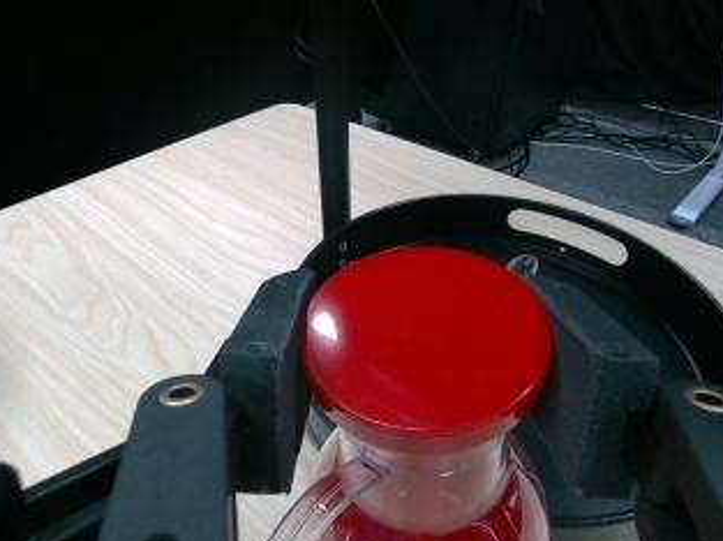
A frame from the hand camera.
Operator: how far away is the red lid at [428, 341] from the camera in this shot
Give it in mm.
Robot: About 79 millimeters.
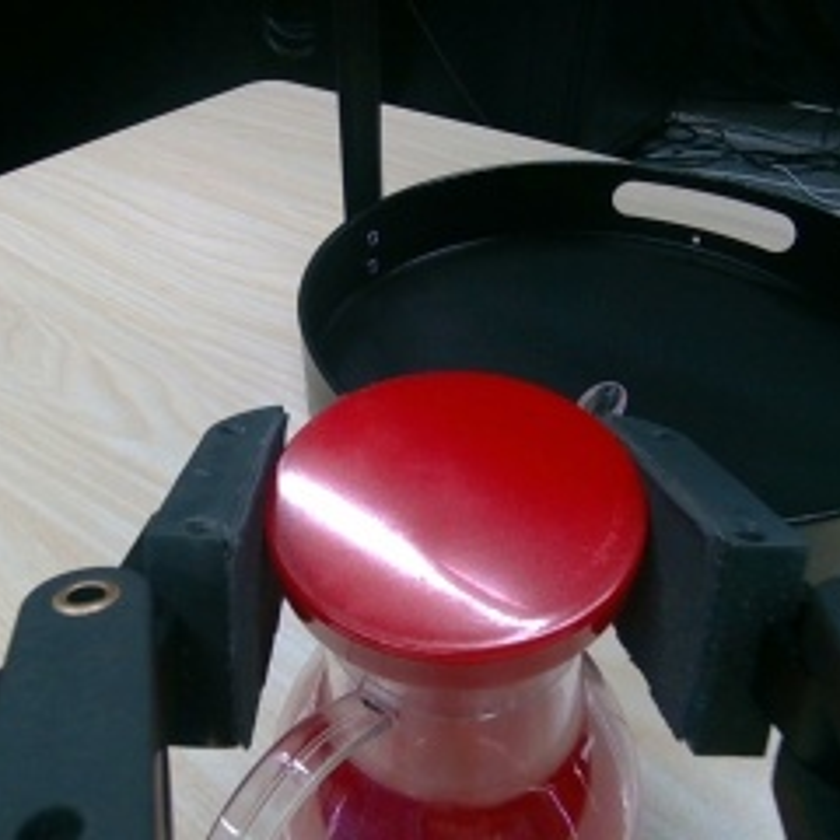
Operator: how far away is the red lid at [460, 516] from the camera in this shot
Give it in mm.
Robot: About 81 millimeters.
